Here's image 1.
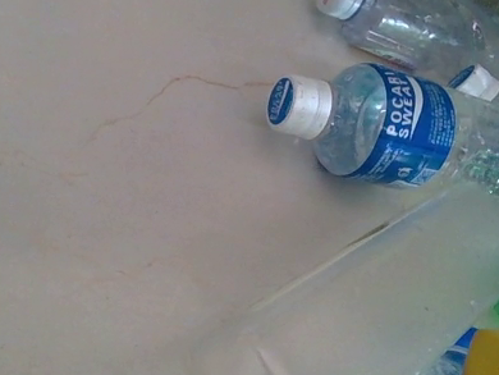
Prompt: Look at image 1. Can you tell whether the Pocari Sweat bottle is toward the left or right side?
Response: right

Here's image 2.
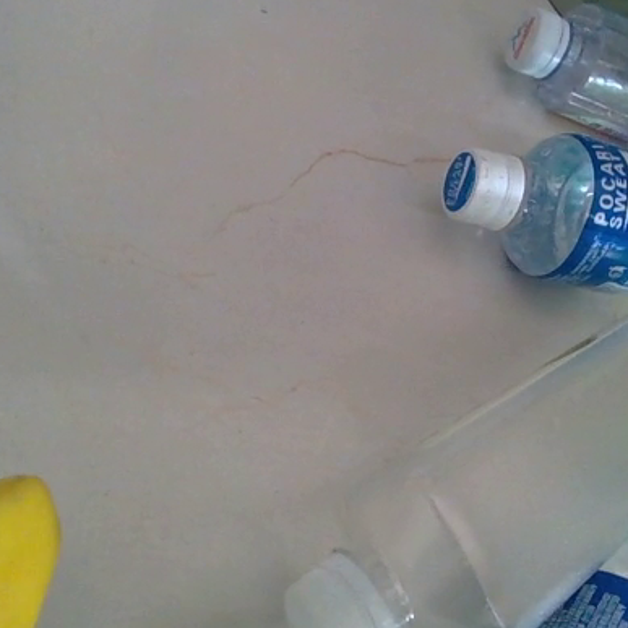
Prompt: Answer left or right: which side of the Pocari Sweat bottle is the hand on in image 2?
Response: left

